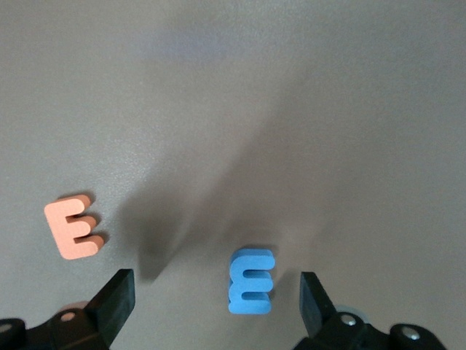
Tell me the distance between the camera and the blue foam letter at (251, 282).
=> It's 15.3 cm away.
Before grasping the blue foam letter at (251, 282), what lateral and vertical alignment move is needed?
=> Adjust 1.9 cm to the right and 0.6 cm up.
